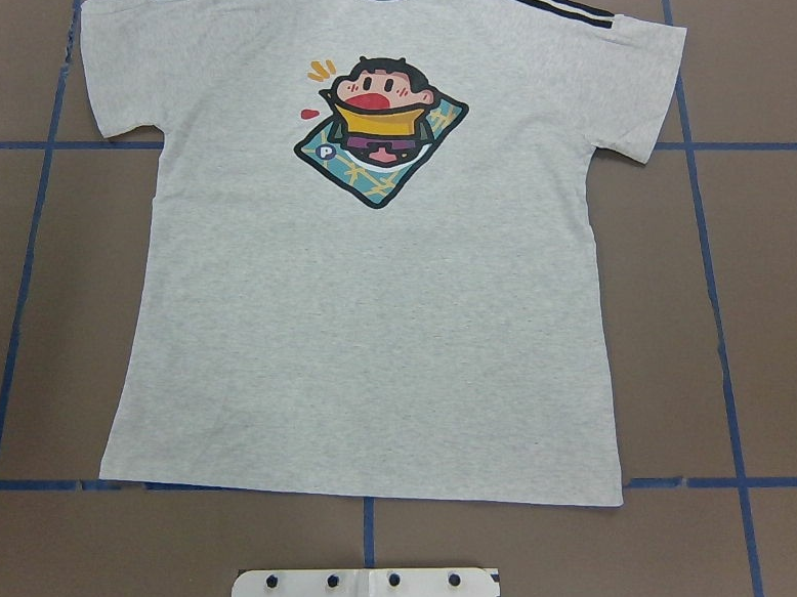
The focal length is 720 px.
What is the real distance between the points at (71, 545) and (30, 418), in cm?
14.2
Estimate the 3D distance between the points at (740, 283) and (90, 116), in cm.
81.5
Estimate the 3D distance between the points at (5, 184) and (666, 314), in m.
0.804
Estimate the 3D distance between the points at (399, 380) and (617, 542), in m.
0.278
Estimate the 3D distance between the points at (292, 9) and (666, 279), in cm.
59.2
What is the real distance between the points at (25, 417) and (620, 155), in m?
0.755
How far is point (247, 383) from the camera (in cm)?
79.0
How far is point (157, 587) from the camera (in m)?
0.721
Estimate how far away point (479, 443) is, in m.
0.770
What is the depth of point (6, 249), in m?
0.850
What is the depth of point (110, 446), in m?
0.761
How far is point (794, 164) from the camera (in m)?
0.896
